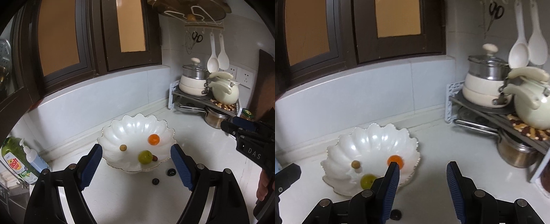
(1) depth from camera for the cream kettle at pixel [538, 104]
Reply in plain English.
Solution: From the lens, the cream kettle at pixel [538, 104] is about 221 mm away.
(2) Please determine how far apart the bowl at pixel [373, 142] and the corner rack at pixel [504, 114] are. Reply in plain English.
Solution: The corner rack at pixel [504, 114] lies at a distance from the bowl at pixel [373, 142] of about 427 mm.
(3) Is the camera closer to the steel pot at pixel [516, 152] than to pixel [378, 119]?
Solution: Yes.
